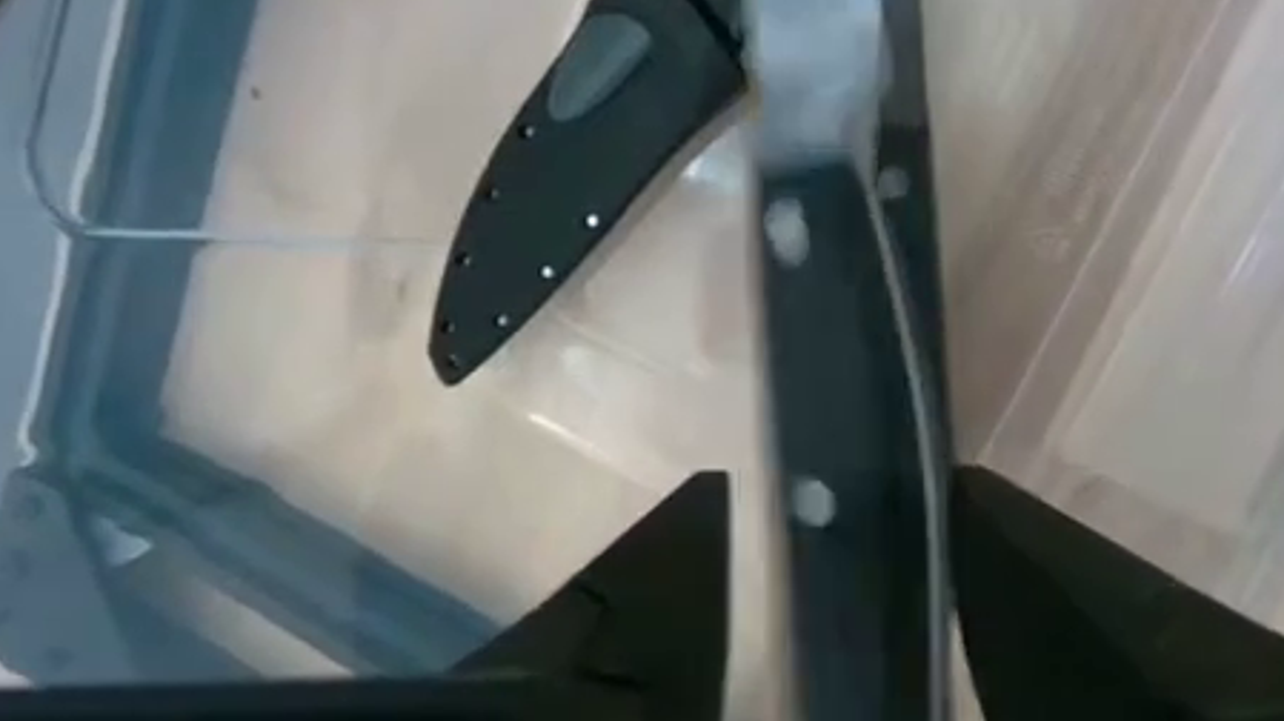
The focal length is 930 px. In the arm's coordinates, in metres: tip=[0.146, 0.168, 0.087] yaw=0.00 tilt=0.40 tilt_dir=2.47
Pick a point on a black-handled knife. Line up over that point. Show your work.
Black-handled knife: at (822, 373)
Going straight down, the gripper lands at: (855, 513)
Error right in the picture ~ -0.003 m
Error up in the picture ~ 0.017 m
Picture right, in the arm's axes = (cos(yaw), sin(yaw)) = (cos(0.00), sin(0.00)) = (1.000, 0.000)
Picture up, in the arm's axes = (-sin(yaw), cos(yaw)) = (0.000, 1.000)
Move = error right * picture right + error up * picture up = -0.003 * (1.000, 0.000) + 0.017 * (0.000, 1.000) = (-0.003, 0.017) m
Target = tip + move = (0.146, 0.168) + (-0.003, 0.017) = (0.143, 0.185) m
Length of the move = sqrt((-0.003)**2 + 0.017**2) = 0.017 m
Lined up before moving (within 0.02 m)? 0.017 < 0.02, so yes
